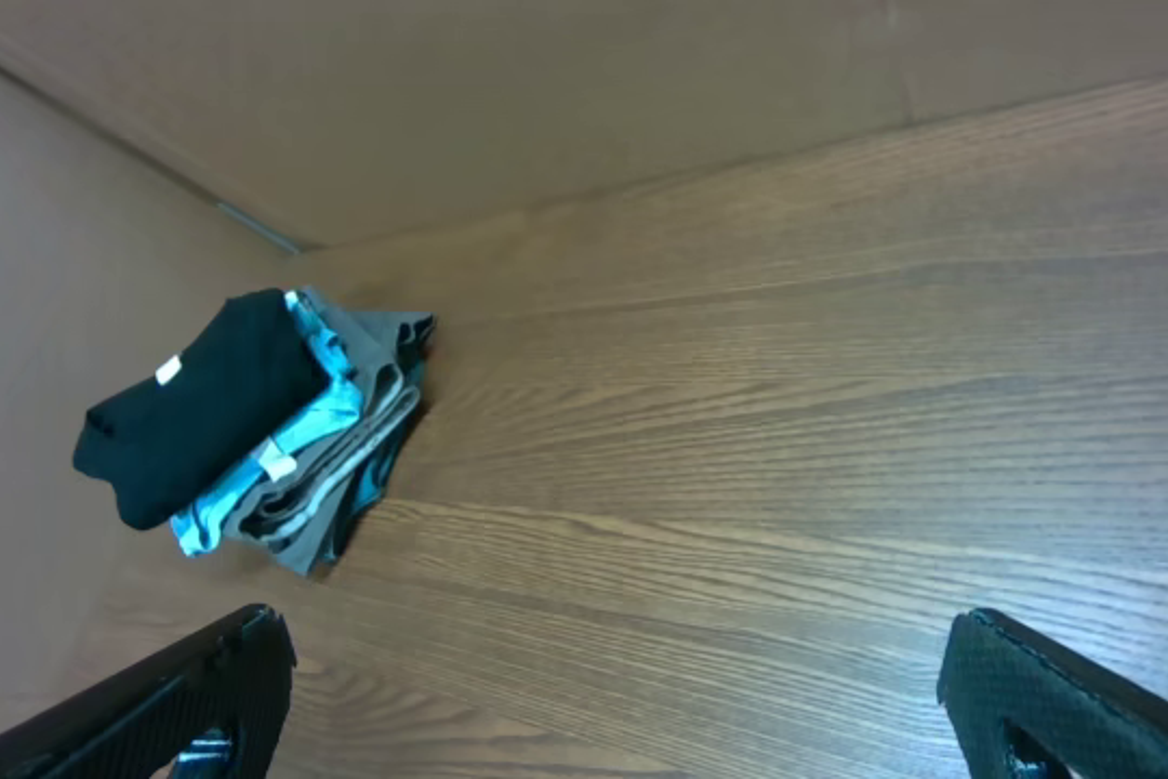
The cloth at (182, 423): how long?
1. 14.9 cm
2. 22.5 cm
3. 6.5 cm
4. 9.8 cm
2.
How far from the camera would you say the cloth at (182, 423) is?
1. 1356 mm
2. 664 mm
2.
